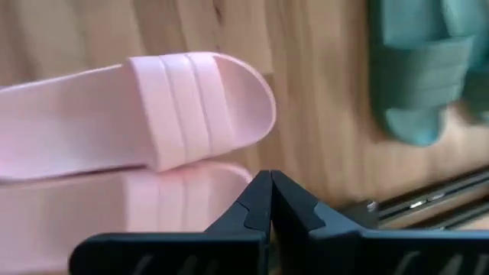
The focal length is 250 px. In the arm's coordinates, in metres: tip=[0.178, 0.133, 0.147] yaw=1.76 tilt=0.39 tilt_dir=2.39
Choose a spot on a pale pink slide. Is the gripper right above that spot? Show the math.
Pale pink slide: pixel (59, 210)
Going straight down, the gripper lands at: (210, 136)
Offset right in the picture: about -0.137 m
Offset up in the picture: about -0.060 m
Picture right, in the arm's axes = (cos(yaw), sin(yaw)) = (cos(1.76), sin(1.76)) = (-0.188, 0.982)
Picture up, in the arm's axes = (-sin(yaw), cos(yaw)) = (-0.982, -0.188)
Move = offset right * picture right + offset up * picture up = -0.137 * (-0.188, 0.982) + (-0.060) * (-0.982, -0.188) = (0.085, -0.123) m
Target = tip + move = (0.178, 0.133) + (0.085, -0.123) = (0.263, 0.010) m
Length of the move = sqrt(0.085^2 + (-0.123)^2) = 0.150 m
Lined up (within 0.02 m)? 0.150 >= 0.02, so no
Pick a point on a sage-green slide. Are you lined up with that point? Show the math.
Sage-green slide: pixel (418, 61)
Going straight down, the gripper lands at: (210, 136)
Offset right in the picture: about 0.223 m
Offset up in the picture: about 0.082 m
Picture right, in the arm's axes = (cos(yaw), sin(yaw)) = (cos(1.76), sin(1.76)) = (-0.188, 0.982)
Picture up, in the arm's axes = (-sin(yaw), cos(yaw)) = (-0.982, -0.188)
Move = offset right * picture right + offset up * picture up = 0.223 * (-0.188, 0.982) + 0.082 * (-0.982, -0.188) = (-0.122, 0.204) m
Target = tip + move = (0.178, 0.133) + (-0.122, 0.204) = (0.056, 0.337) m
Length of the move = sqrt((-0.122)^2 + 0.204^2) = 0.238 m
Lined up (within 0.02 m)? 0.238 >= 0.02, so no
